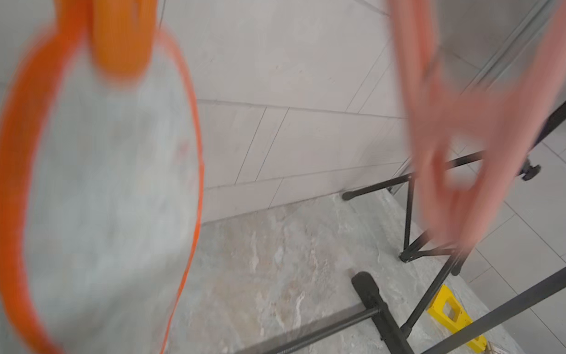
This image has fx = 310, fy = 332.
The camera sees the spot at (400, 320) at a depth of 0.497 m.
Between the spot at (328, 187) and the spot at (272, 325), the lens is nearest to the spot at (272, 325).
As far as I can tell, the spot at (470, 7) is 0.472 m from the camera.
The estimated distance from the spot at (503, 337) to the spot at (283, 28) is 0.716 m.
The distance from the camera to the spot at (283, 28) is 0.324 m.
